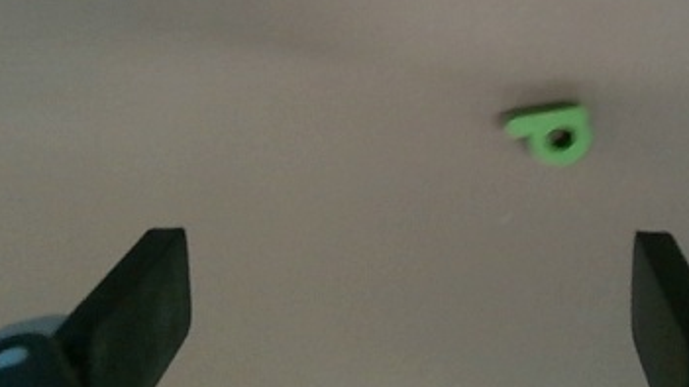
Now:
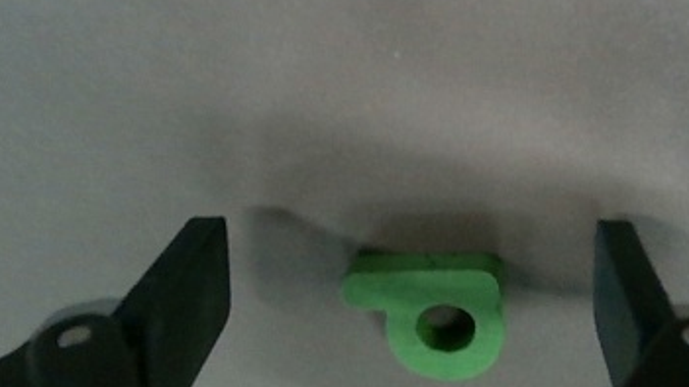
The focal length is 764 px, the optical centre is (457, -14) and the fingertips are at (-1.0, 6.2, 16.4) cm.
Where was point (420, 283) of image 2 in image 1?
[548, 117]
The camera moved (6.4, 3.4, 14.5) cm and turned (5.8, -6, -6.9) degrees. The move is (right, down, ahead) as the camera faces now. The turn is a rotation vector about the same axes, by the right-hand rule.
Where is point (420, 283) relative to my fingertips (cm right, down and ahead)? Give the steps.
Match in image 1: (548, 117)
Lens distortion: small
With the camera's turn undone = (548, 117) rotated by (-5.8, 6, 6.9) degrees = (612, 217)
Disparity in x = 612 - 420 = 192 px
Pixels from centre = 612 - 457 = 155 px
Depth = (focal length * move right - pixels from centre * move ahead) / disparity = (764 * 6.4 - 155 * 14.5) / 192 = (4889.6 - 2247.5) / 192 = 2642.1 / 192 = 13.8 cm
Right of the camera = (x - centre x) * depth / focal length = (420 - 457) * 13.8 / 764 = -0.7 cm
Down from the camera = (y - centre y) * depth / focal length = (283 - (-14)) * 13.8 / 764 = 5.4 cm
From the fingertips = (right, down, depth) - fingertips = (-0.7, 5.4, 13.8) - (-1.0, 6.2, 16.4) = (0.3, -0.8, -2.6) cm
Between the fingers? maybe
